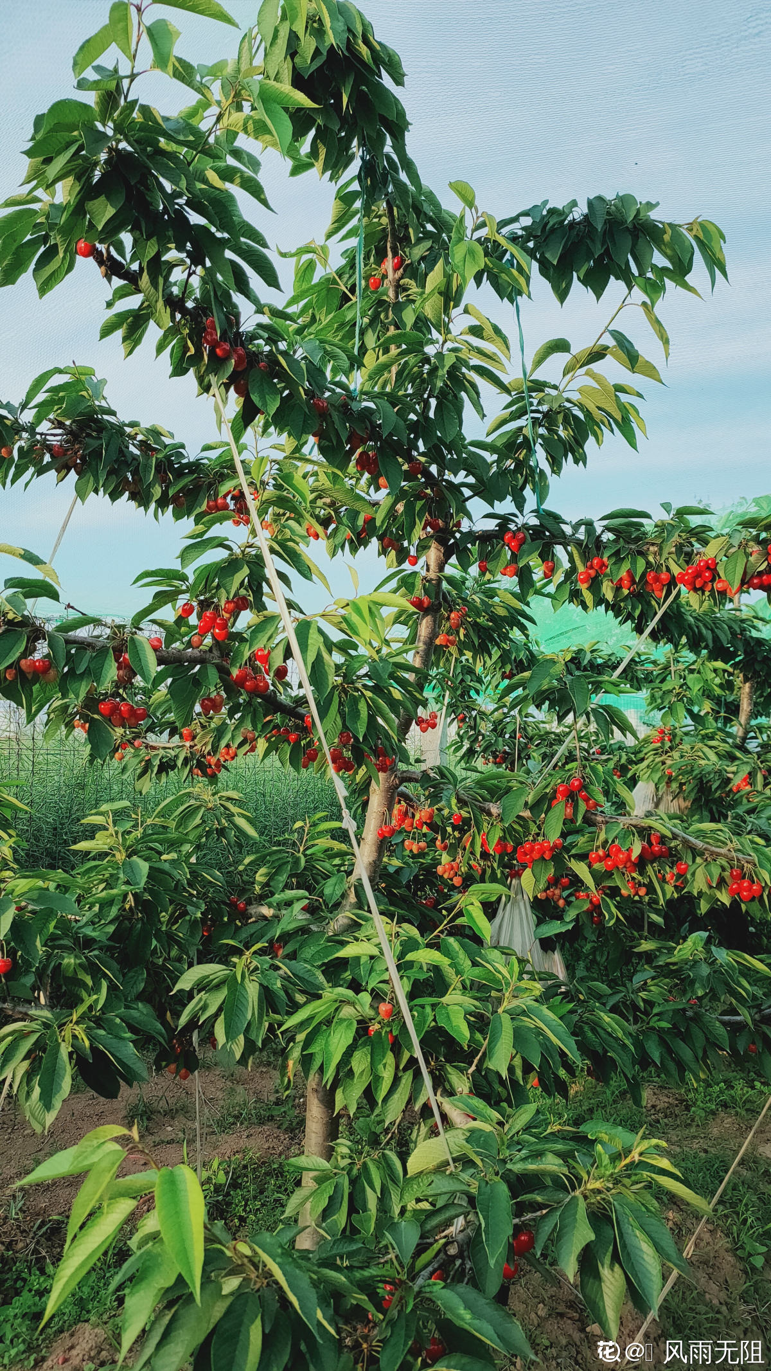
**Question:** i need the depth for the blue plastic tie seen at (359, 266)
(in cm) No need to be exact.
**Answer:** 139 cm

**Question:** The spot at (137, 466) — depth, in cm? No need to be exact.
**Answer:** 161 cm

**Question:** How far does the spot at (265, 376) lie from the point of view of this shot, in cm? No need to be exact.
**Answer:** 121 cm

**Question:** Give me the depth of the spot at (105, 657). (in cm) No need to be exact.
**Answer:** 120 cm

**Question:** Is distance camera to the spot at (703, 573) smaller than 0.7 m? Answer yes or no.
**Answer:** No

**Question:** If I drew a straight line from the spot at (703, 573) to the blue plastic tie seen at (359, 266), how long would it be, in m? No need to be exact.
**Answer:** 0.77 m

